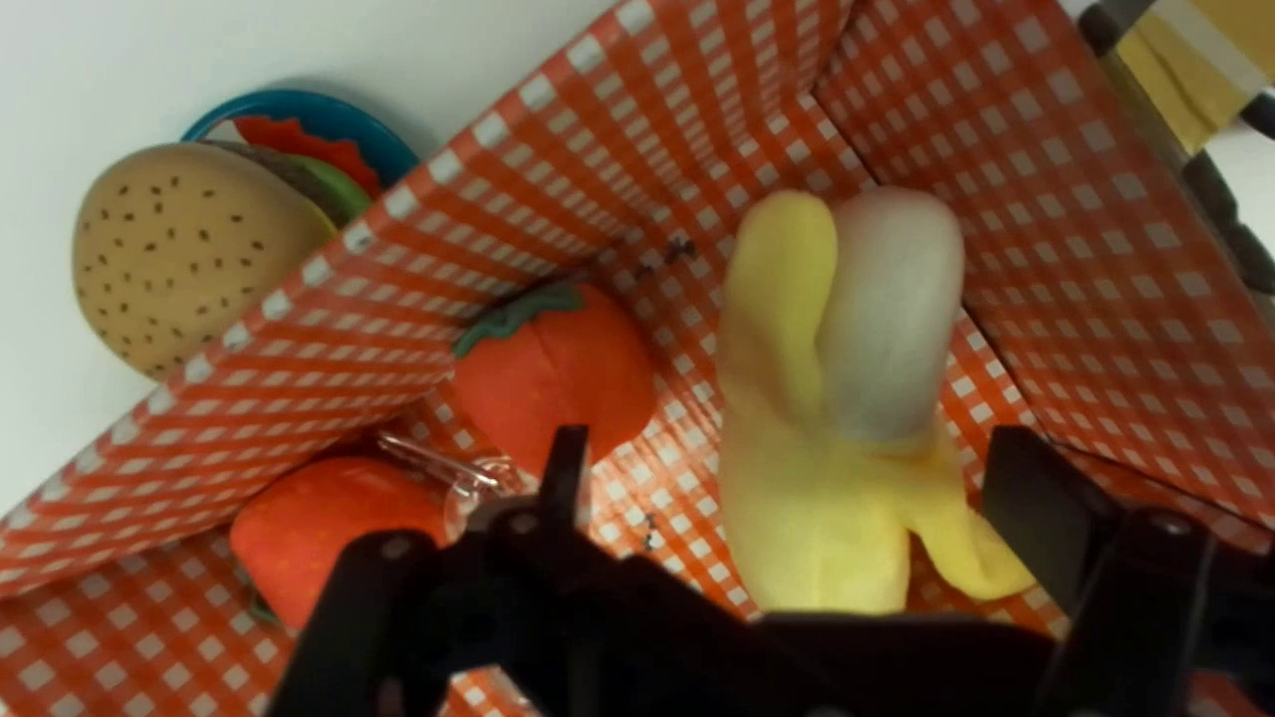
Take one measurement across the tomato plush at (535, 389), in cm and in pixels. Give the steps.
Physical span ≈ 5.0 cm
Endpoints: (472, 421), (641, 336)
Span in the image = √((641 - 472)² + (421 - 336)²) = 189 px
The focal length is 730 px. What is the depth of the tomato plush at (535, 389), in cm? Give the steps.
Distance from the camera = focal length × physical span / span in the image = 730 × 5.0 / 189 = 19.3 cm
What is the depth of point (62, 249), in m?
0.244
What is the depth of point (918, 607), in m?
0.200
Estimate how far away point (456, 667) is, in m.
0.116
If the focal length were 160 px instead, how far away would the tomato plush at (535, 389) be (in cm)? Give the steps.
Distance from the camera = focal length × physical span / span in the image = 160 × 5.0 / 189 = 4.2 cm
